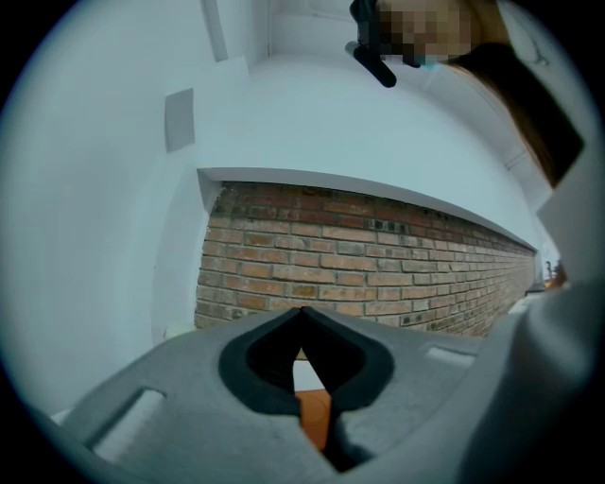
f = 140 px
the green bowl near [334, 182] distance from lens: Not in view.
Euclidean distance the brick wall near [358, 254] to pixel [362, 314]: 9.2 inches.
